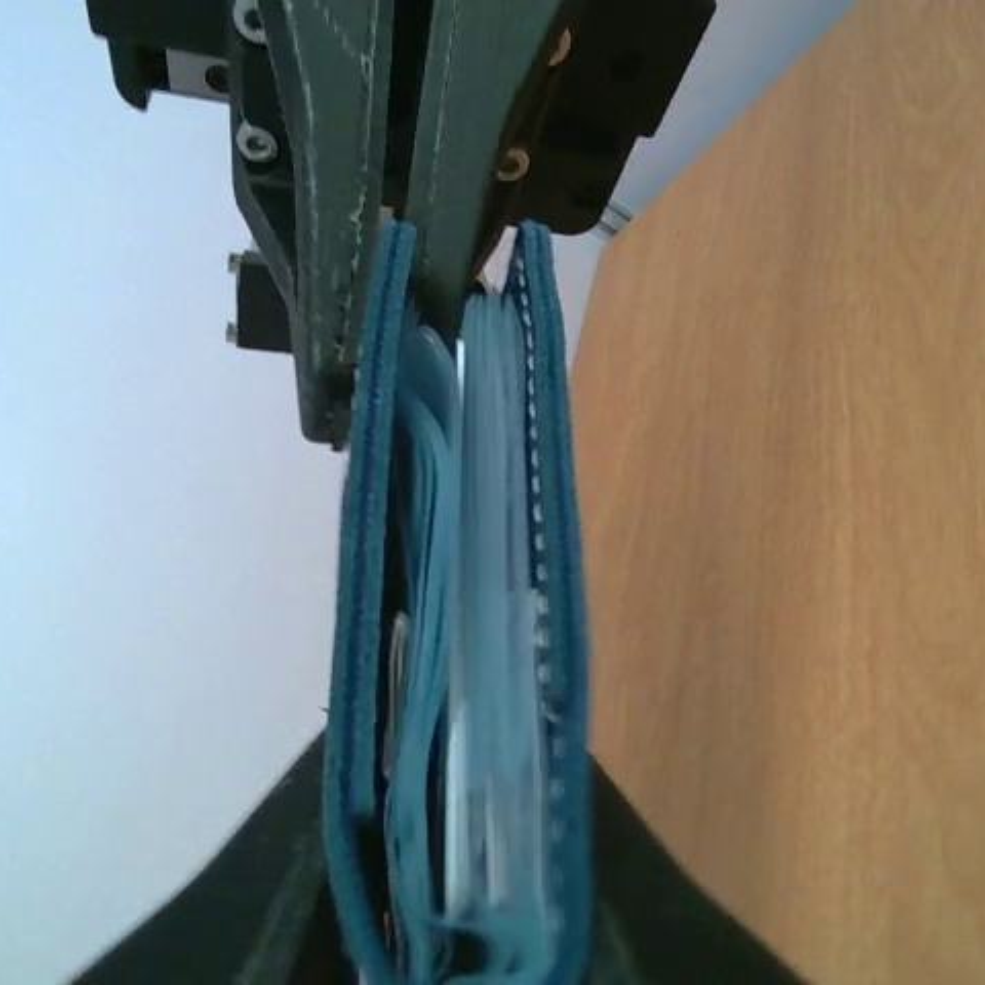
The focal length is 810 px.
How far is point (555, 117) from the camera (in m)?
0.144
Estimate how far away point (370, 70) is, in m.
0.091
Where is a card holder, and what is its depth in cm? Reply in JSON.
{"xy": [456, 836], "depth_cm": 6.2}
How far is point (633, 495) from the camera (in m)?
0.551
